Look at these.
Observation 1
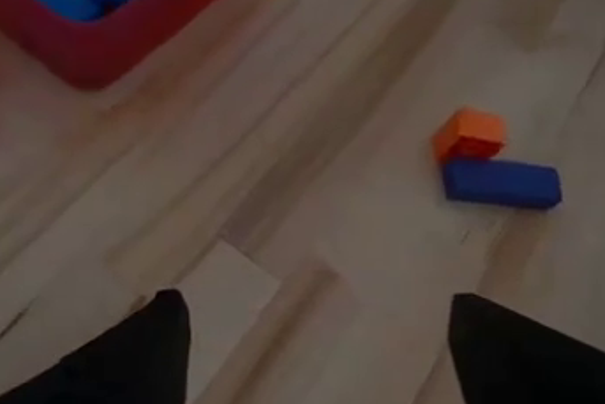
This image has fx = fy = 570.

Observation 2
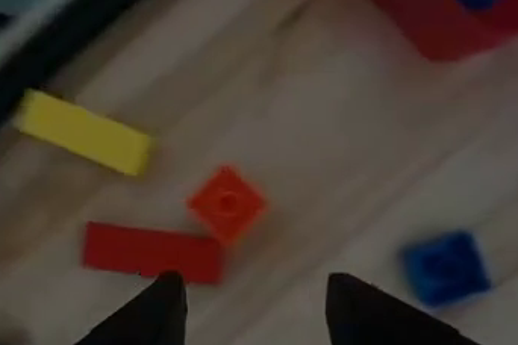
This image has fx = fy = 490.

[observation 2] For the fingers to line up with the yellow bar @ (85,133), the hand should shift 0.08 m to the left.
